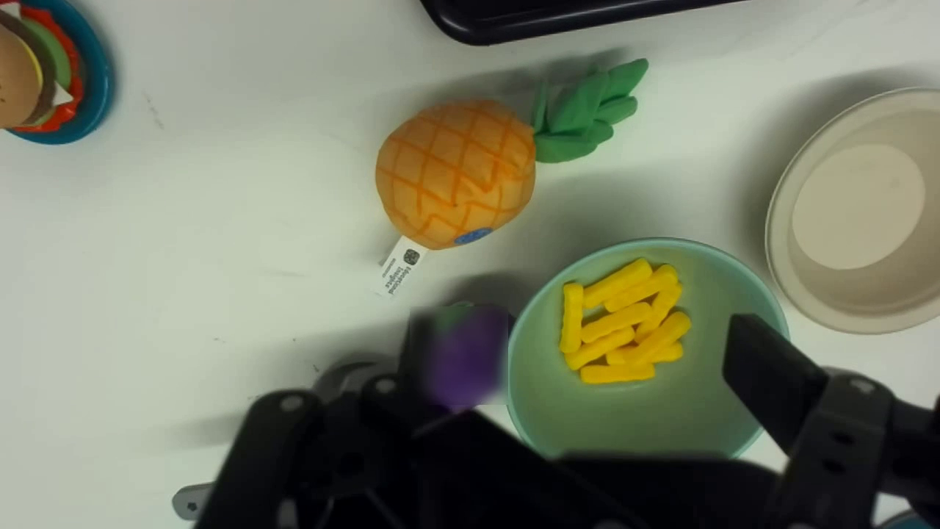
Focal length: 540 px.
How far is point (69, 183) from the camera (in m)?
0.38
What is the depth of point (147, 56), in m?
0.35
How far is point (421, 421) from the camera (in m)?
0.10
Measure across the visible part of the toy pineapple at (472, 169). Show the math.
True span ≈ 14.6 cm
Edge pixels: (378, 191), (608, 139)
Apparent span = √((608 − 378)² + (191 − 139)²) = 236 px
